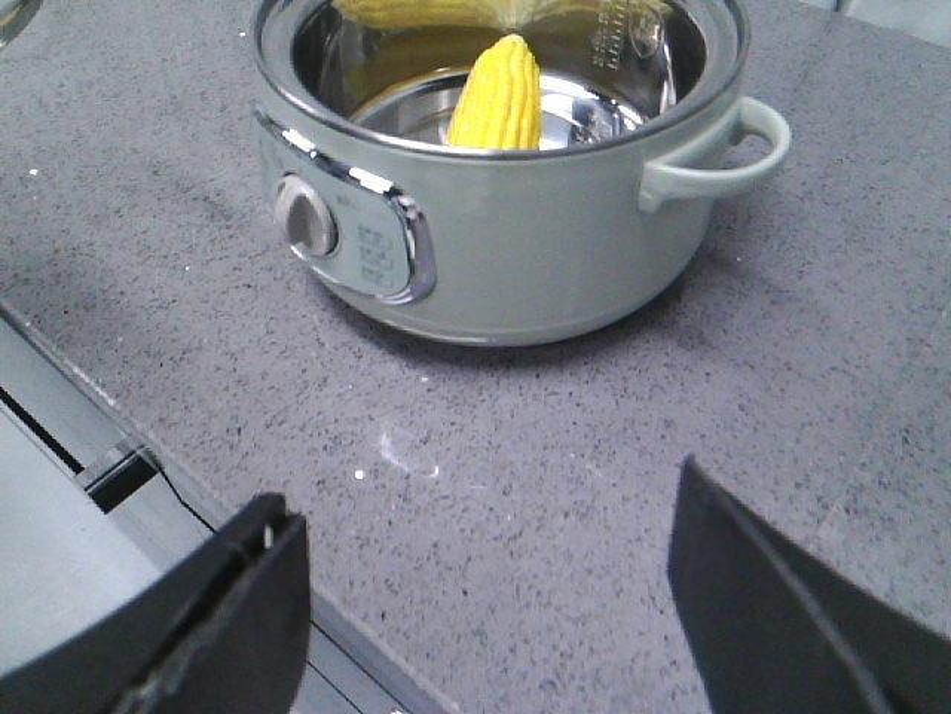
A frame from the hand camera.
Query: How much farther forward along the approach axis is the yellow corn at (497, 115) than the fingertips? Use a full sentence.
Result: Ignoring sideways offset, the yellow corn at (497, 115) is ahead of the fingertips along the gripper's axis by 29.5 centimeters.
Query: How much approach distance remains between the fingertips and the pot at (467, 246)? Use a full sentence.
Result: Along the tool axis, the pot at (467, 246) sits beyond the tool tip by 21.0 centimeters.
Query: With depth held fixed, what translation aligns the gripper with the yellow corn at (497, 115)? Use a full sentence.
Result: The horizontal and vertical correction to target the yellow corn at (497, 115) is 0.8 centimeters to the right and 4.7 centimeters up.
